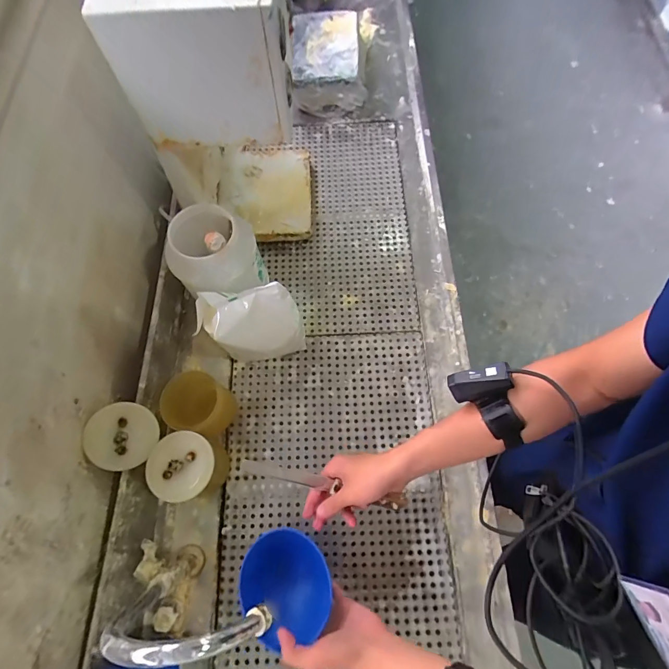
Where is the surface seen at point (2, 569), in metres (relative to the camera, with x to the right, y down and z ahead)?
(-0.382, 0.271, 0.426)

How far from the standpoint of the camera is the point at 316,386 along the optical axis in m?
0.739

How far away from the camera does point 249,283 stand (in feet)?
2.283

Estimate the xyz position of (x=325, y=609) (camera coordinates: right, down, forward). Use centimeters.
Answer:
(-1.1, 36.0, 48.4)

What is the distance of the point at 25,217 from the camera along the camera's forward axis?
491 millimetres

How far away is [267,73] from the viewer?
19.56 inches

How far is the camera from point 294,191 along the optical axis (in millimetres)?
886

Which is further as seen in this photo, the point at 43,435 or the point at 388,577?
the point at 388,577

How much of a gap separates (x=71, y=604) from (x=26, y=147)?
636 mm

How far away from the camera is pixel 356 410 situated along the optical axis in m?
0.719

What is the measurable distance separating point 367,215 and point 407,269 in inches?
7.05

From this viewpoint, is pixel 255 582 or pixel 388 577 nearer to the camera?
pixel 255 582

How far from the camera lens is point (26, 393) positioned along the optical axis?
47.5 cm

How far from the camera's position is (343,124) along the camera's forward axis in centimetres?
106.3

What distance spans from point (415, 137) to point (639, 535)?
103.6cm

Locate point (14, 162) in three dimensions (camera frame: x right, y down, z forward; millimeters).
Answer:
(-413, -222, 478)

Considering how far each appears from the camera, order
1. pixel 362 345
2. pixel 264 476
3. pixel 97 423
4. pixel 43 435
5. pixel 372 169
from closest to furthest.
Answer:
pixel 43 435, pixel 97 423, pixel 264 476, pixel 362 345, pixel 372 169

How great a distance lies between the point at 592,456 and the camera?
0.448 m

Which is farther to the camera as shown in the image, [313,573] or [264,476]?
[264,476]

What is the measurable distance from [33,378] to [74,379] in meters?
0.066

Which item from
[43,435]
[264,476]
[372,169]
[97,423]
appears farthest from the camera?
[372,169]

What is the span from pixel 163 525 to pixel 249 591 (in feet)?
0.801

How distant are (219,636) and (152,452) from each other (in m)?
0.308
